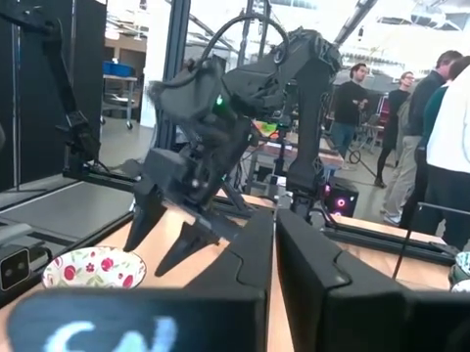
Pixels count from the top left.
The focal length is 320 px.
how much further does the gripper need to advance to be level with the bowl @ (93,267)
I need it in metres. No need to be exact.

0.26

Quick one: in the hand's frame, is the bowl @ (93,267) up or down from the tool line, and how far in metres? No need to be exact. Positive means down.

+0.21

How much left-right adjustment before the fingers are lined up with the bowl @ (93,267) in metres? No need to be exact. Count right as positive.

-0.21

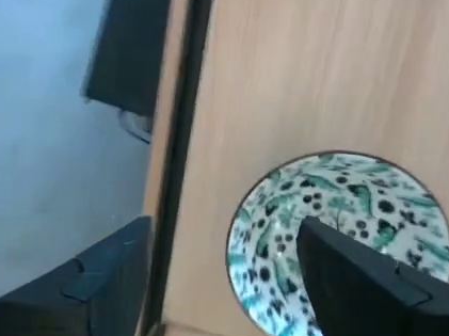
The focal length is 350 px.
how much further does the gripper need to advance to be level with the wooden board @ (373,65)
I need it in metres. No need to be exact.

0.15

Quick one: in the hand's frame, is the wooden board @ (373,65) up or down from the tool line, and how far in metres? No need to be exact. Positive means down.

-0.04

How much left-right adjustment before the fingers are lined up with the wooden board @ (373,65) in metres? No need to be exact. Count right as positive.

+0.11

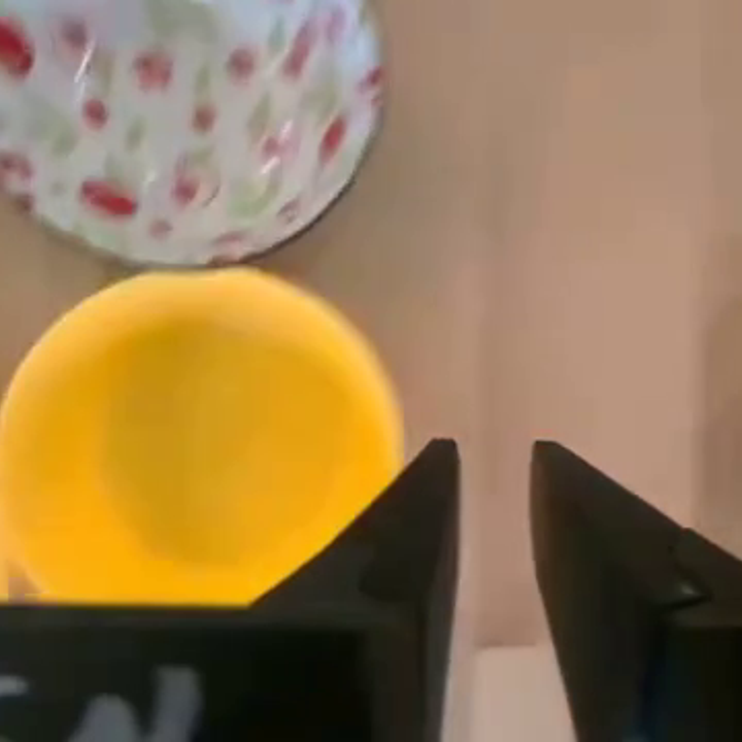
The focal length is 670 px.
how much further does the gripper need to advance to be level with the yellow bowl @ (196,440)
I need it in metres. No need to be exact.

0.11

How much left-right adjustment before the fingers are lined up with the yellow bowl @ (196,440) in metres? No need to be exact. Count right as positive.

-0.09

